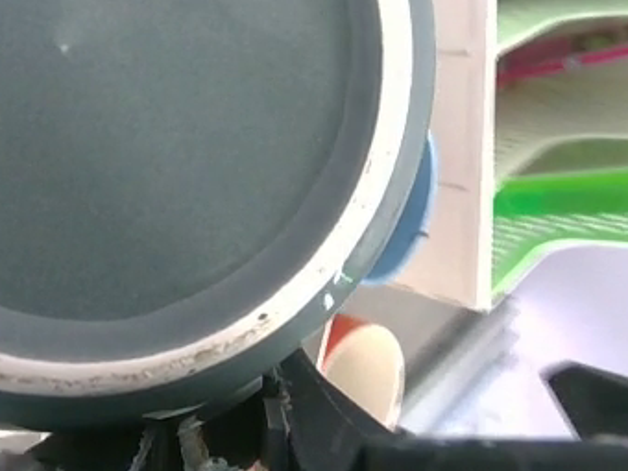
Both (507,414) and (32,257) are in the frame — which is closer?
(32,257)

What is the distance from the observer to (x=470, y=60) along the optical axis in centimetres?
40.3

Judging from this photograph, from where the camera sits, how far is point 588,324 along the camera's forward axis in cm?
71.3

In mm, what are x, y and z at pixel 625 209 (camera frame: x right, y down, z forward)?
(170, -14, 416)

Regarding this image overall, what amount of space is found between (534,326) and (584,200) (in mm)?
349

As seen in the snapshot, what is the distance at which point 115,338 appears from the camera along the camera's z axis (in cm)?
7.7

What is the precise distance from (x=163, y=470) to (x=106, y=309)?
23 millimetres

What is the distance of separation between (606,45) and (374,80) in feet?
1.416

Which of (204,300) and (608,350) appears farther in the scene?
(608,350)

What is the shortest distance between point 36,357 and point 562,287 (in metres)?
0.692

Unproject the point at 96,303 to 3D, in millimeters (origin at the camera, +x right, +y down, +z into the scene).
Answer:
(-23, 7, 76)

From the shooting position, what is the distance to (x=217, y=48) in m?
0.076

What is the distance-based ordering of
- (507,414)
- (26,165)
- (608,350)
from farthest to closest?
(507,414), (608,350), (26,165)

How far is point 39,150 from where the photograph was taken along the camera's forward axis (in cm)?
7.1

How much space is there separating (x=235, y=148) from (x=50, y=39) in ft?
0.073

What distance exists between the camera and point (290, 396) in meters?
0.095

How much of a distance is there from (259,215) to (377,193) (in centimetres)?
1.4

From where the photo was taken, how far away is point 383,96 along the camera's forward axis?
0.084 metres

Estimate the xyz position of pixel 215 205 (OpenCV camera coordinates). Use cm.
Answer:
(-1.1, -0.3, 7.9)

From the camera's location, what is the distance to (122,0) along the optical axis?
72 mm

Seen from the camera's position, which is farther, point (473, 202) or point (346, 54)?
point (473, 202)

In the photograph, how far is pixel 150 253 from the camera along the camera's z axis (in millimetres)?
77

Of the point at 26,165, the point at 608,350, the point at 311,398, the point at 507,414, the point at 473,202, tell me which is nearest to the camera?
the point at 26,165
